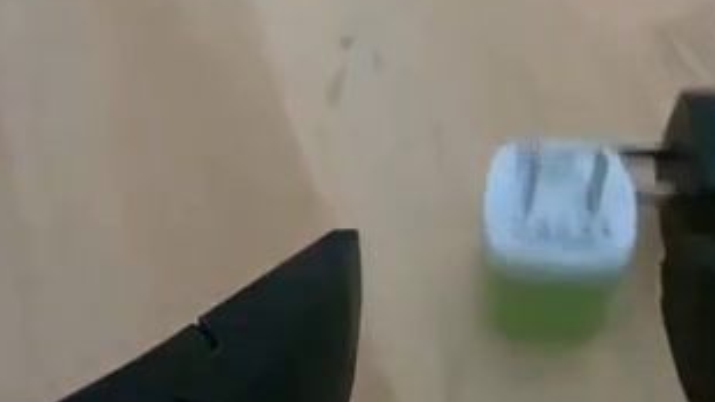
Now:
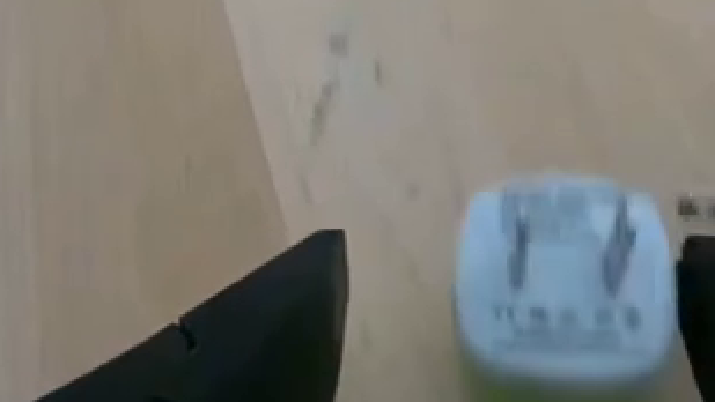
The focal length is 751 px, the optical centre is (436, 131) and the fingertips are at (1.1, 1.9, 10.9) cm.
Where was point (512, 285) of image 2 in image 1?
[524, 208]
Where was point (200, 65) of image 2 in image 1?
[237, 59]
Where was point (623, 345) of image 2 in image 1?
[601, 245]
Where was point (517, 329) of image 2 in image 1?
[527, 236]
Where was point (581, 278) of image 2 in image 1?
[572, 203]
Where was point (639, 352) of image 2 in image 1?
[613, 249]
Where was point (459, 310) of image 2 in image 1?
[486, 224]
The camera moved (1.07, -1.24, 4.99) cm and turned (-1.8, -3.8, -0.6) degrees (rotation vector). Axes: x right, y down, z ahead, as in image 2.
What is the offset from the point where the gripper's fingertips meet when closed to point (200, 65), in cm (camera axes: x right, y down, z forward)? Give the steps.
In image 1: (237, 59)
Lens distortion: small
Without the rotation = (237, 59) rotated by (1.8, 3.8, 0.6) degrees = (290, 35)
Parallax in x = 290 - 200 = 90 px
Pixels from centre = 290 - 436 = -146 px
Depth = (focal length * move right - pixels from centre * move ahead) / parallax = (751 * 1.07 - (-146) * 4.99) / 90 = (803.57 - (-728.54)) / 90 = 1532.11 / 90 = 17.0 cm
Right of the camera = (x - centre x) * depth / focal length = (200 - 436) * 17.0 / 751 = -5.3 cm
Down from the camera = (y - centre y) * depth / focal length = (65 - 131) * 17.0 / 751 = -1.5 cm
From the fingertips = (right, down, depth) - fingertips = (-5.3, -1.5, 17.0) - (1.1, 1.9, 10.9) = (-6.4, -3.4, 6.1) cm
Is that point where the fingertips would close? no
